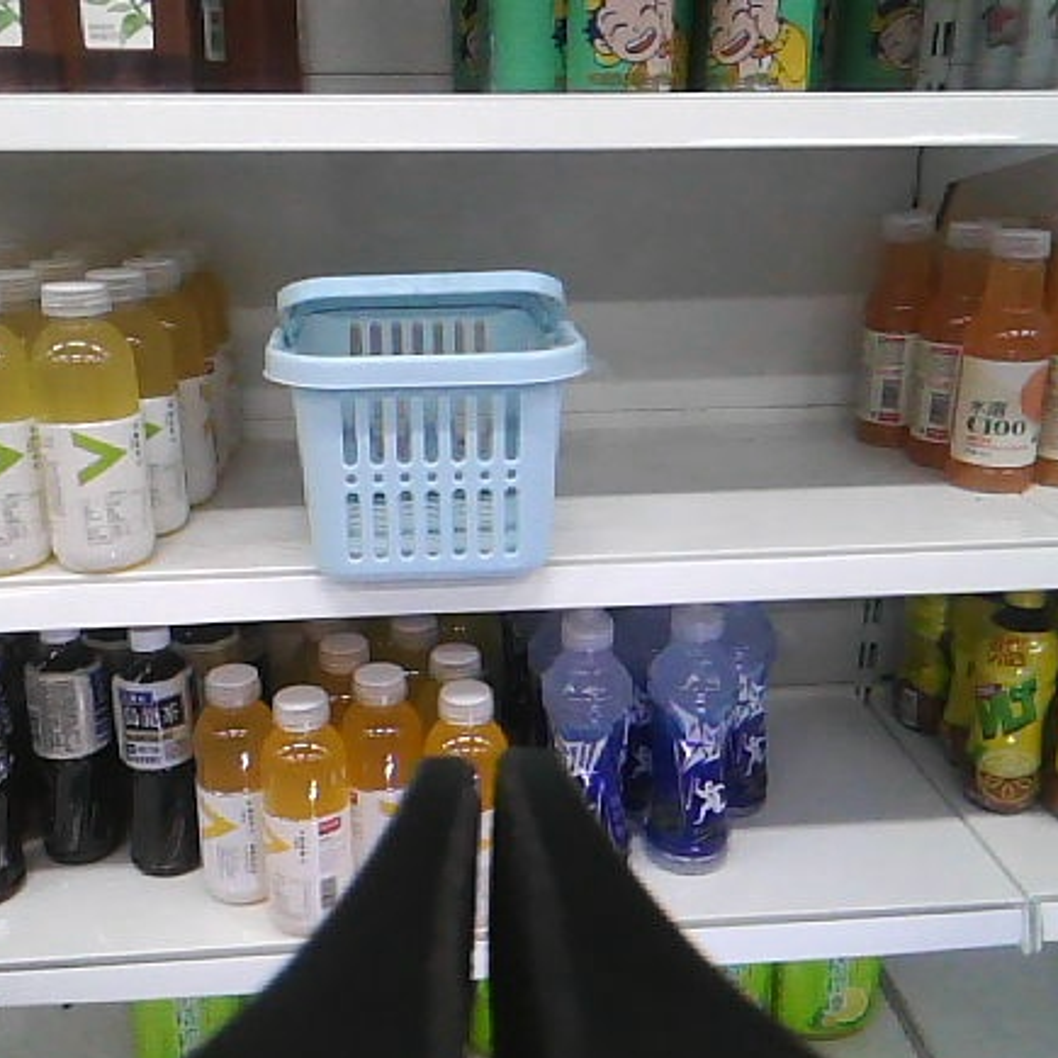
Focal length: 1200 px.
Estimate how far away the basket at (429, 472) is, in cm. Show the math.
Physical size ≈ 18.8 cm
Edges: (422, 277), (434, 578)
Size in pixels = sqrt((434 - 422)^2 + (578 - 277)^2) = 301 px
Distance from the camera = focal length * physical size / size in pixels = 1200 * 18.8 / 301 = 75.0 cm
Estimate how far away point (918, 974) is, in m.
1.216
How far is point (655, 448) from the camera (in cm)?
106.0
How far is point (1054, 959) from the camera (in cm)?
123.0
